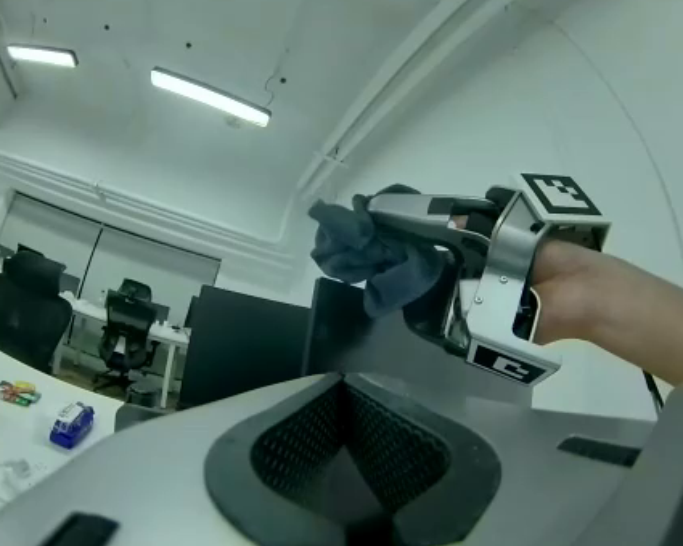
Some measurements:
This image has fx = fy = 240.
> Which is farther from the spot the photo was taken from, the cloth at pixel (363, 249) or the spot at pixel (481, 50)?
the spot at pixel (481, 50)
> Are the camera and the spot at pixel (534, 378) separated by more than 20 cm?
no
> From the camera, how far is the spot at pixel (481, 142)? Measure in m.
around 1.134 m
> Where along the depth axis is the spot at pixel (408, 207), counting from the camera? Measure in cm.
around 18.8 cm
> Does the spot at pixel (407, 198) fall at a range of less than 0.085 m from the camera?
no
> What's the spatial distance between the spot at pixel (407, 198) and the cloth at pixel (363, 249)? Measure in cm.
around 5.7 cm
